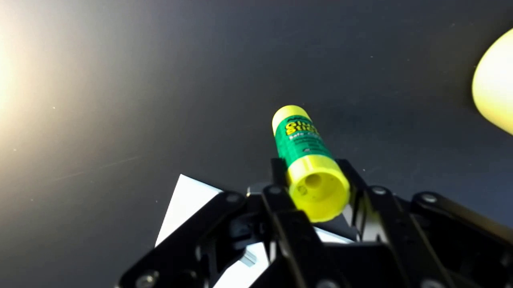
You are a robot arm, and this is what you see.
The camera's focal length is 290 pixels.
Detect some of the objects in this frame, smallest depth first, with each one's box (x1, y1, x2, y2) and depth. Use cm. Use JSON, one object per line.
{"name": "yellow round object", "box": [472, 29, 513, 134], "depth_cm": 21.4}
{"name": "white paper", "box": [155, 174, 350, 288], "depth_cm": 30.2}

